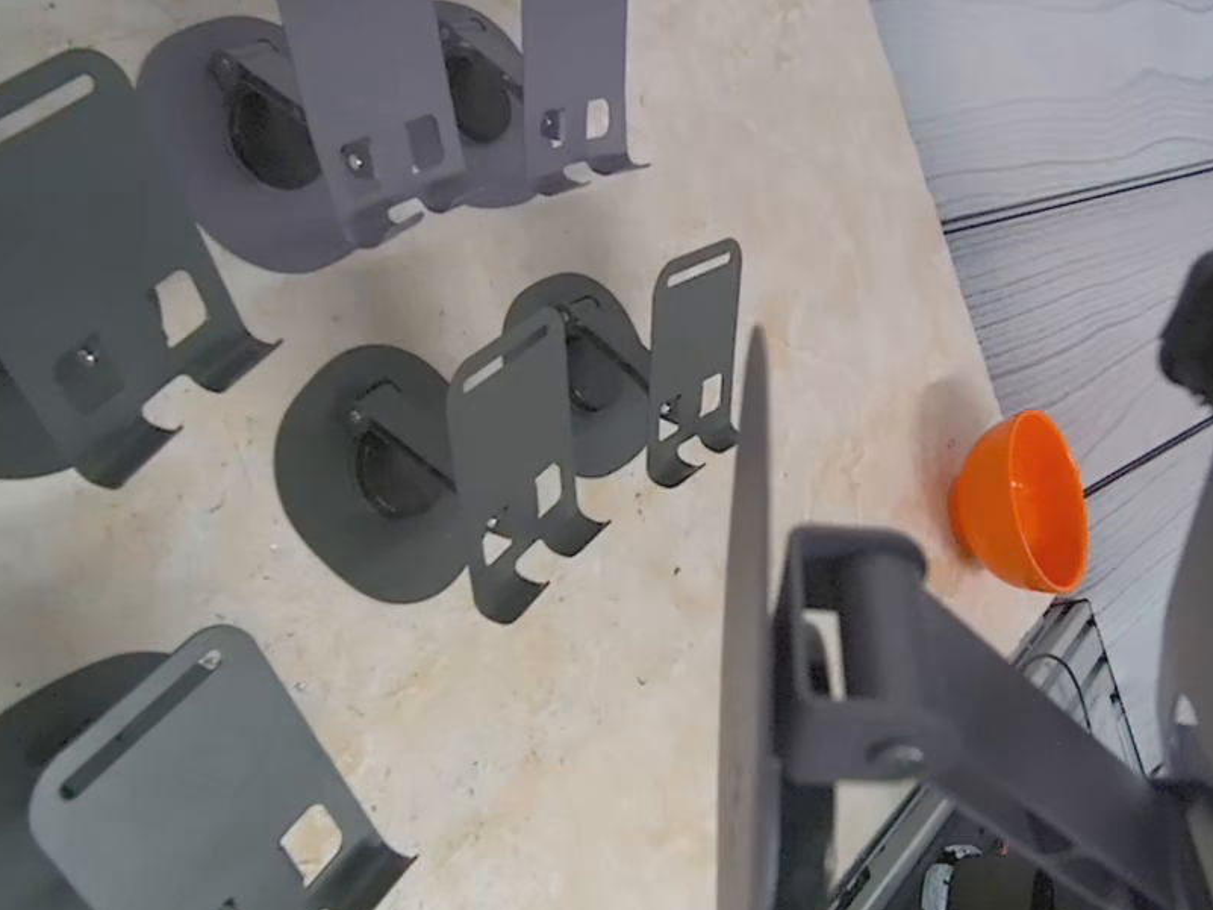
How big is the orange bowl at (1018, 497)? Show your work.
Actual size ≈ 10.2 cm
Edge pixels: (1019, 414), (1019, 586)
Size in the image = 586 - 414 = 172 px
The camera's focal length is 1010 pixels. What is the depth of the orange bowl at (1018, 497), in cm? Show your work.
Distance from the camera = focal length × actual size / size in the image = 1010 × 10.2 / 172 = 59.9 cm
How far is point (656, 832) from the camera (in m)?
0.41
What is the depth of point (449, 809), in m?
0.34
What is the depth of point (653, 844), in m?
0.41
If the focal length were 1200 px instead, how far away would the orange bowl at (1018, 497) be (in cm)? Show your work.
Distance from the camera = focal length × actual size / size in the image = 1200 × 10.2 / 172 = 71.2 cm
